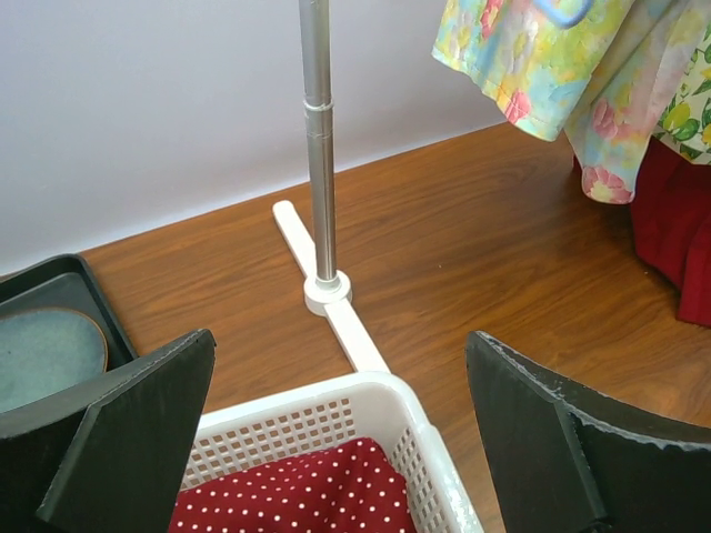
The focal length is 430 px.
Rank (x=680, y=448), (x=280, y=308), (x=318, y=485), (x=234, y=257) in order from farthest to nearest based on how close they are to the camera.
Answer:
(x=234, y=257)
(x=280, y=308)
(x=318, y=485)
(x=680, y=448)

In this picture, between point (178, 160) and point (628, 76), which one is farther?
point (178, 160)

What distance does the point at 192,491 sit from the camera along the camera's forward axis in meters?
0.34

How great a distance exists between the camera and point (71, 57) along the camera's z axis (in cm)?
49.8

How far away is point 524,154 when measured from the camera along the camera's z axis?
0.76 m

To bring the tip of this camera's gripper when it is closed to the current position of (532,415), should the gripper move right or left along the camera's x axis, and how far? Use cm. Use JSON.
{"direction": "right", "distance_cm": 4.5}

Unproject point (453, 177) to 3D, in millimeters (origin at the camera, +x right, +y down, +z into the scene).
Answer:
(151, -154, 719)

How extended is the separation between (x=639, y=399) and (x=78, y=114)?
2.384 feet

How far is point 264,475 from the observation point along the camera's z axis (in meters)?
0.33

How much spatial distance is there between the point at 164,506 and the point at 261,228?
0.56 metres

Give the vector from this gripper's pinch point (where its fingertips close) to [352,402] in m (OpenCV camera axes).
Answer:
(0.000, 0.085, 0.209)

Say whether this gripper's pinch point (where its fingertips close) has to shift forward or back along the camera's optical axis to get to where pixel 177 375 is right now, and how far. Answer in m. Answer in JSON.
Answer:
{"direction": "back", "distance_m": 0.031}

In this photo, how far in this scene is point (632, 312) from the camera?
1.692ft

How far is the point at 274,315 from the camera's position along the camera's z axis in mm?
533

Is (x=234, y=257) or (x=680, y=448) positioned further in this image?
(x=234, y=257)

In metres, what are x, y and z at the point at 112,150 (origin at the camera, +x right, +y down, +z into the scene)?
(-0.338, -0.162, 0.580)

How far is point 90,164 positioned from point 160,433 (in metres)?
0.60

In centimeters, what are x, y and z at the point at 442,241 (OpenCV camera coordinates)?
(11.3, -4.0, 61.2)

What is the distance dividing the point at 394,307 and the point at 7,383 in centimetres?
44.0

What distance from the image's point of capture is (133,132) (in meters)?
0.58

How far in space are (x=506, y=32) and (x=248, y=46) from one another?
13.96 inches

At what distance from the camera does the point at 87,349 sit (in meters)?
0.48

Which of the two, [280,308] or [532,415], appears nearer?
[532,415]

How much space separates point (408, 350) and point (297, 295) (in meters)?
0.16

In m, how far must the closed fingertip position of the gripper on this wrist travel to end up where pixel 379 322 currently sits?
0.38

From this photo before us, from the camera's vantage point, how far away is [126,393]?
9.2 cm

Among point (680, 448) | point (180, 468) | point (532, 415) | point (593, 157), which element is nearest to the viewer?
point (680, 448)
